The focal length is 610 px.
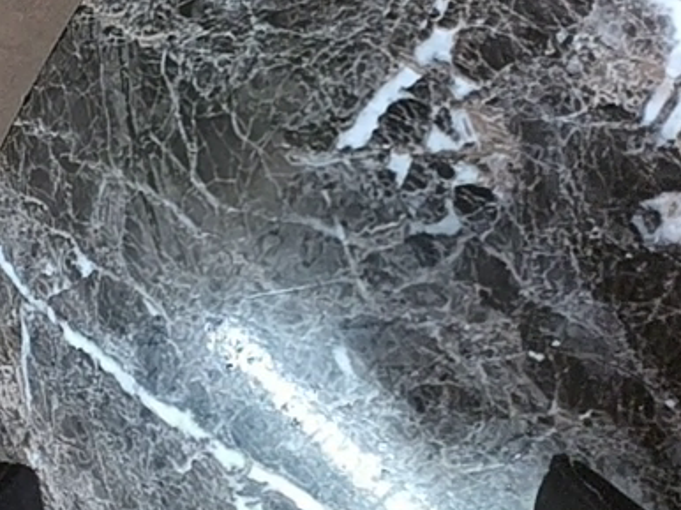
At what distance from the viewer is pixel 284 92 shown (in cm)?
15.1

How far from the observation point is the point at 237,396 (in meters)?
0.158

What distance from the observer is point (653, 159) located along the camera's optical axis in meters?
0.114

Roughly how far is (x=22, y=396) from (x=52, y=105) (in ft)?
0.356

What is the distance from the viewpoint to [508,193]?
128mm

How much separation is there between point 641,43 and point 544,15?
0.023 metres

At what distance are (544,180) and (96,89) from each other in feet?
0.464

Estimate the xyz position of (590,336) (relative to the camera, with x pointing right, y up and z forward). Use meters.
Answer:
(0.053, -0.018, 0.121)

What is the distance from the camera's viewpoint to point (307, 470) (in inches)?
5.88

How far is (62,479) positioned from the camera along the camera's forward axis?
19.1cm

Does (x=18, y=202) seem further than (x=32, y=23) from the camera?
Yes

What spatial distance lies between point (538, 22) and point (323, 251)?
74 millimetres

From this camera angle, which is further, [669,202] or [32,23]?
[32,23]

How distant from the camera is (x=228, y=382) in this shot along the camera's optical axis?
0.159m

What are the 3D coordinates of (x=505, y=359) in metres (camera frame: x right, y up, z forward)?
(0.036, -0.023, 0.129)

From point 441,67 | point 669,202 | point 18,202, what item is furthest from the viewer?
point 18,202

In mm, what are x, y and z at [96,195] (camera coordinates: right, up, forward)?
(-77, 18, 181)

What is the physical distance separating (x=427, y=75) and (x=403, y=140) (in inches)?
0.64

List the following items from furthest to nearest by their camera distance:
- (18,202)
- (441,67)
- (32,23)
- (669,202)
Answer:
1. (18,202)
2. (32,23)
3. (441,67)
4. (669,202)

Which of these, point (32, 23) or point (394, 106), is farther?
point (32, 23)

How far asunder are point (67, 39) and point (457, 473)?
7.28 inches

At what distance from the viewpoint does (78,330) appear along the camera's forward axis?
18.5cm

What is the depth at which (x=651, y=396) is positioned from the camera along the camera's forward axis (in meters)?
0.115
